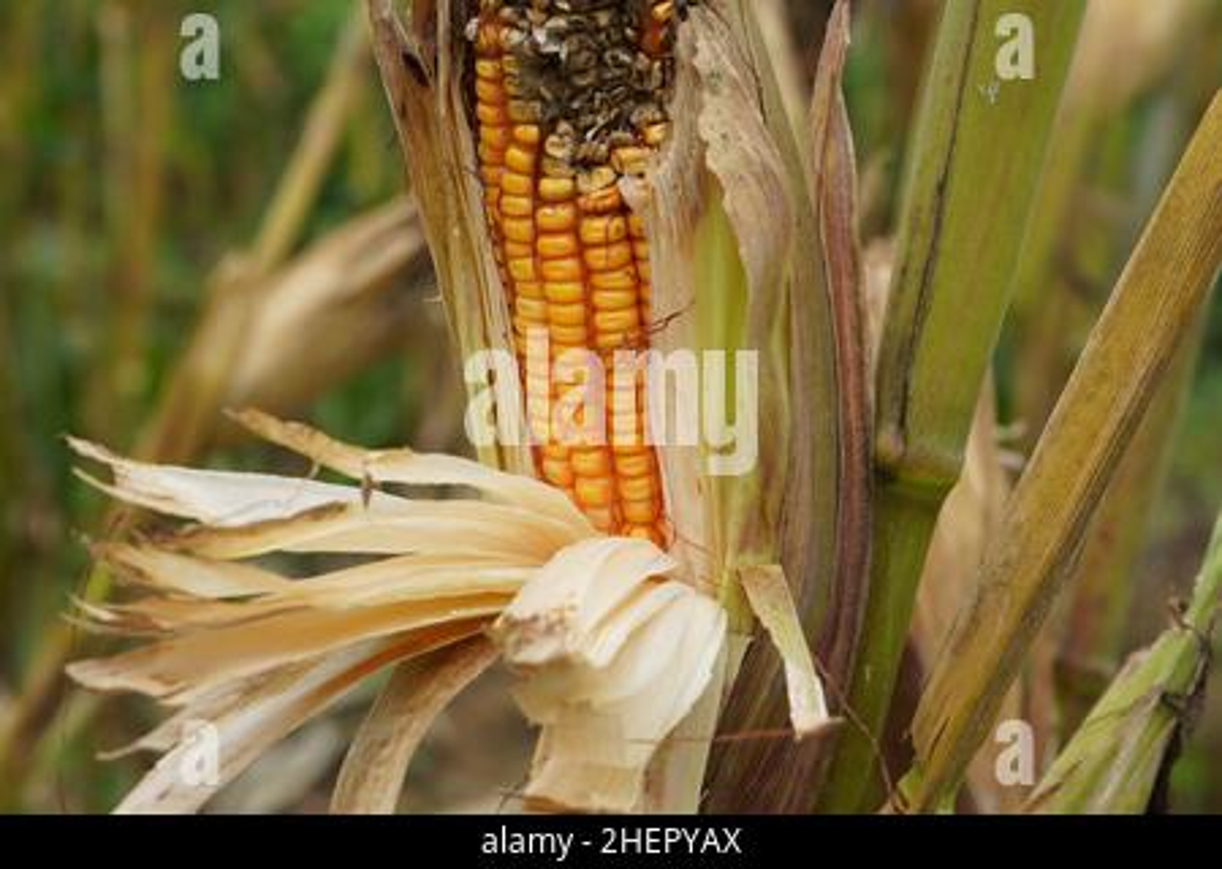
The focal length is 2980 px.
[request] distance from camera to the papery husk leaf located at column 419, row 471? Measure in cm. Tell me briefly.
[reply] Approximately 75.2 cm.
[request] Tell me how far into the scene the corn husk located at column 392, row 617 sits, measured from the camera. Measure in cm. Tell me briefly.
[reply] It's 73.7 cm away.
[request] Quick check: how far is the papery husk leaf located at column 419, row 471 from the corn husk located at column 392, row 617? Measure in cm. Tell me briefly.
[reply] That's roughly 3.9 cm.
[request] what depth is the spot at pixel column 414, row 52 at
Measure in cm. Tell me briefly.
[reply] The spot at pixel column 414, row 52 sits about 75.8 cm away.
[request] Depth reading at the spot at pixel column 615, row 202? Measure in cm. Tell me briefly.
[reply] The spot at pixel column 615, row 202 sits about 73.7 cm away.
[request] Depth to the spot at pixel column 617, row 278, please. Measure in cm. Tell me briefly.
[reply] 74.4 cm from the camera.
